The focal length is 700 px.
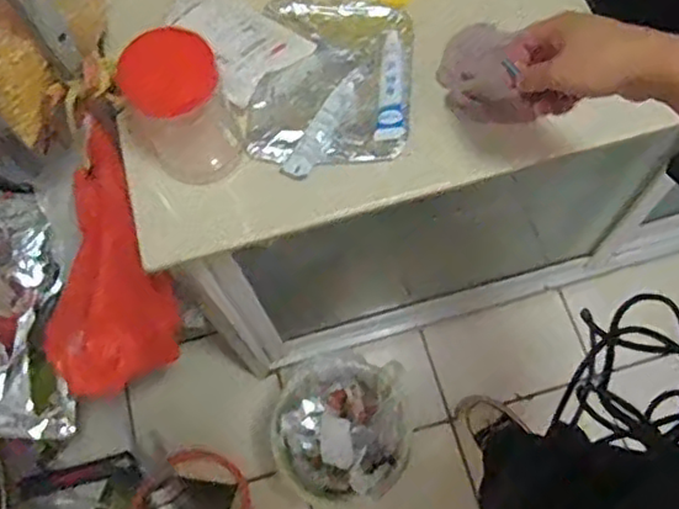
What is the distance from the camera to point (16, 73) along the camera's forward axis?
681 millimetres

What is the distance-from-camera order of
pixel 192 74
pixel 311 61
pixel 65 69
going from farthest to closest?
pixel 311 61
pixel 65 69
pixel 192 74

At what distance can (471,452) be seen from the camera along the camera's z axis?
4.355 feet

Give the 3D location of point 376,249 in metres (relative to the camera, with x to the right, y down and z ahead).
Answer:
(0.075, -0.010, 1.409)

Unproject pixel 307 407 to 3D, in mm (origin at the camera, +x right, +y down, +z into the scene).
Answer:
(-51, 245, 1129)

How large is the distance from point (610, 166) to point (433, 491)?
2.279 ft

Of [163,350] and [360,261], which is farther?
[360,261]

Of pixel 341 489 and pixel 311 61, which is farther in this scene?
pixel 341 489

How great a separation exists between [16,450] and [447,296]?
842 millimetres

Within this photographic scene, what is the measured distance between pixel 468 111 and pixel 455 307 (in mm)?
749

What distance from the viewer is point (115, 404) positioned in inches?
53.47

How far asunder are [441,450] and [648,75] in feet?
3.28

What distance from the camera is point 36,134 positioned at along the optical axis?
0.71 m

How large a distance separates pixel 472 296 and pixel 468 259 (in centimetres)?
7.7

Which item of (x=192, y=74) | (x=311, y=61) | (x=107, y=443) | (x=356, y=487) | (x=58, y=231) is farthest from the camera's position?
(x=107, y=443)

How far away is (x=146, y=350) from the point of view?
2.891 ft

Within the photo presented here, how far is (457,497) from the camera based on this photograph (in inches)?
52.10

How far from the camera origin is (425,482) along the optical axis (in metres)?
1.32

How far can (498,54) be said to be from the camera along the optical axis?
735 millimetres

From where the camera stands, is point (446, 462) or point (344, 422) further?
point (446, 462)

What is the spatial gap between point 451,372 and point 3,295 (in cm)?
84.9

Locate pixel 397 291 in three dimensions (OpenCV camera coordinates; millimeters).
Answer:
(118, 75, 1417)

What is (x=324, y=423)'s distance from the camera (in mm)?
1121
